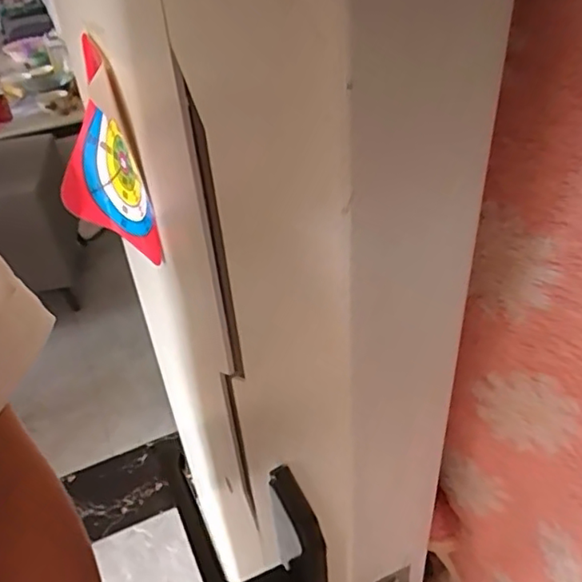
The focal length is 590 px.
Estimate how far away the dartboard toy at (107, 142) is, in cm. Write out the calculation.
Opposite edges: (83, 33), (153, 264)
Actual size ≈ 21.5 cm
Size in pixels = √((153 - 83)² + (264 - 33)²) = 241 px
Distance = focal length · actual size / size in pixels = 590 · 21.5 / 241 = 52.6 cm
